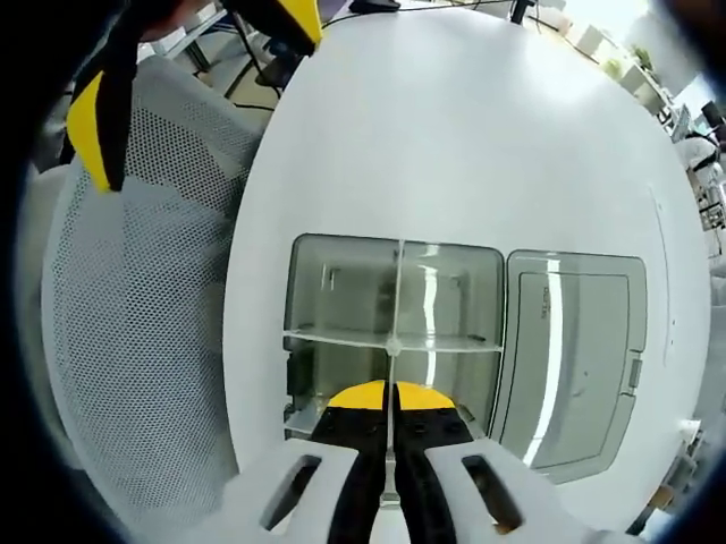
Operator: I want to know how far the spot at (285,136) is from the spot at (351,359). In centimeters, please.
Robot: about 20.7 centimeters
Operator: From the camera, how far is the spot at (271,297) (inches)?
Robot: about 6.6 inches
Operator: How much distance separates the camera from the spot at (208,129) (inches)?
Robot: about 5.7 inches
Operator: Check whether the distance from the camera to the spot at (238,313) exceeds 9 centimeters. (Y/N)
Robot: Y
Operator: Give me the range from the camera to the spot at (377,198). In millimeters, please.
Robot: about 177 millimeters
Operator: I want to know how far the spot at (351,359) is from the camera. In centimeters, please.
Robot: about 15.8 centimeters
